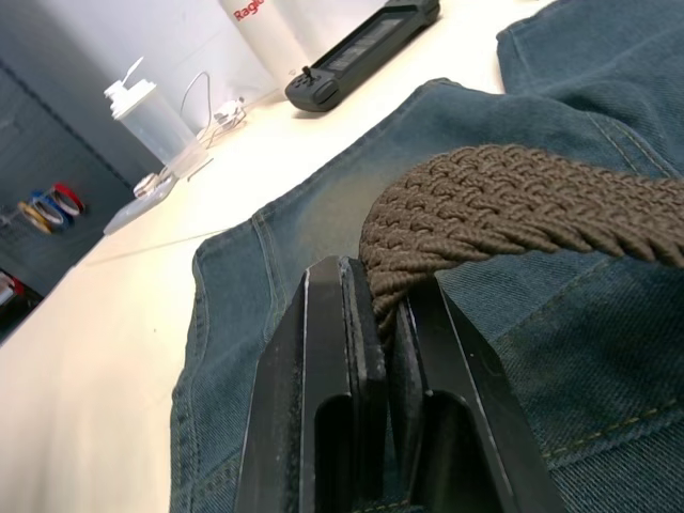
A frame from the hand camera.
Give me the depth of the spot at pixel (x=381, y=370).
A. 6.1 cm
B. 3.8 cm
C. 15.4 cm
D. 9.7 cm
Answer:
A. 6.1 cm
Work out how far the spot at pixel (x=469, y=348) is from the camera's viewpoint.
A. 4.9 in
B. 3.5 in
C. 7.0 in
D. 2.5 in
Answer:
D. 2.5 in
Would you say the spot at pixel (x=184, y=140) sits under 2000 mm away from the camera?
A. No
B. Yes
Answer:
B. Yes
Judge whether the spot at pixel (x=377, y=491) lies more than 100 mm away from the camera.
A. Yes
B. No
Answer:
B. No
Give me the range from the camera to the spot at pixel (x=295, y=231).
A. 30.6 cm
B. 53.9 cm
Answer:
A. 30.6 cm
